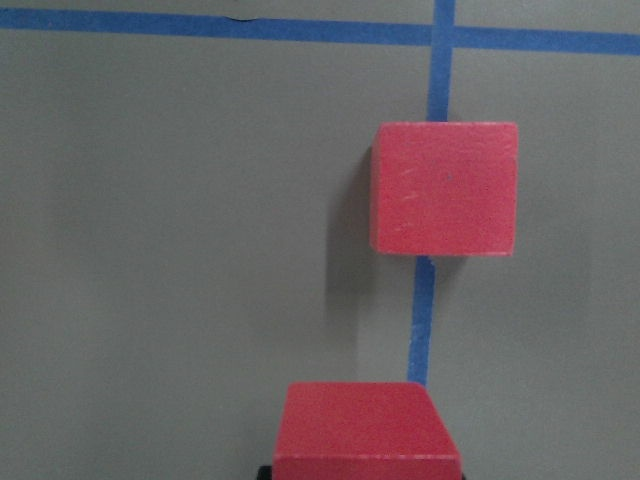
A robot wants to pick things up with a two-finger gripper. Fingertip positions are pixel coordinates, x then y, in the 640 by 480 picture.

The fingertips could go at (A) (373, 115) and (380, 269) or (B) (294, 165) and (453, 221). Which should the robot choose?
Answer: A

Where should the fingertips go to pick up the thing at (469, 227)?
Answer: [[333, 198], [530, 182]]

